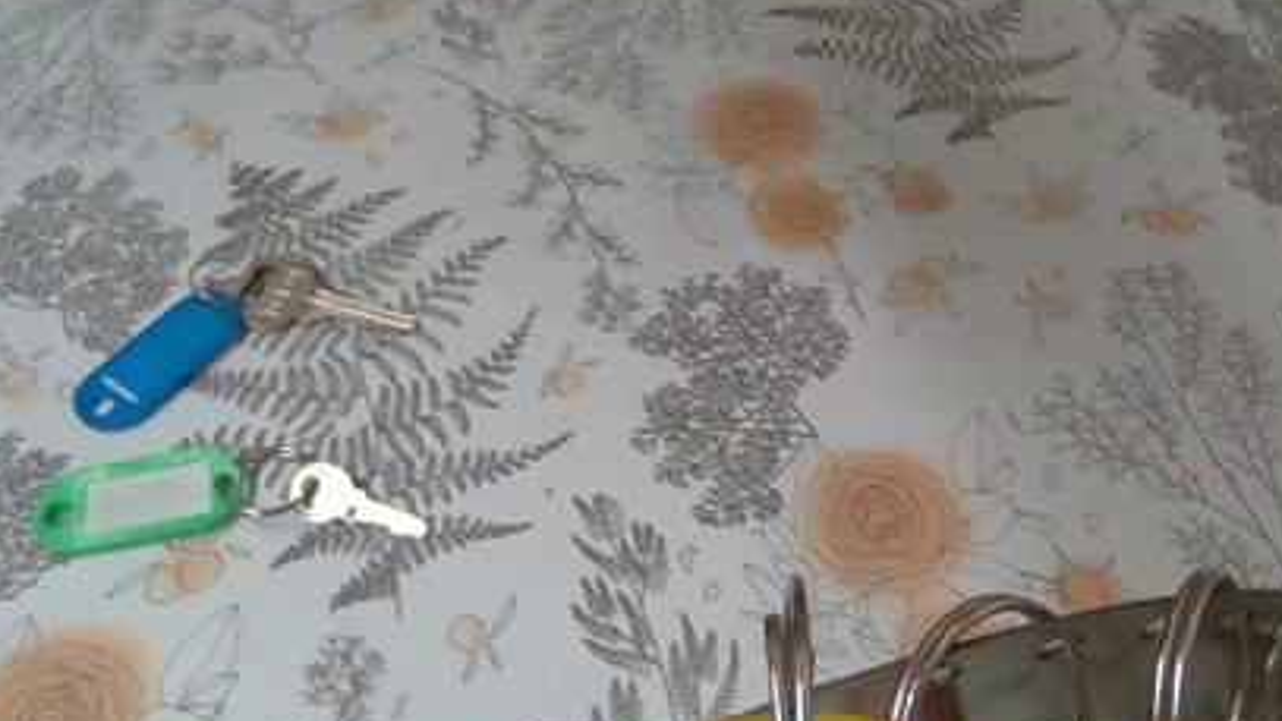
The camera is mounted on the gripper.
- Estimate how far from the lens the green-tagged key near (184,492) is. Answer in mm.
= 302
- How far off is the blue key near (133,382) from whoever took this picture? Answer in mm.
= 317
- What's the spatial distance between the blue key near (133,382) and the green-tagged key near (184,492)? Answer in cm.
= 3.6
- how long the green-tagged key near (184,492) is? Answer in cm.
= 4.8
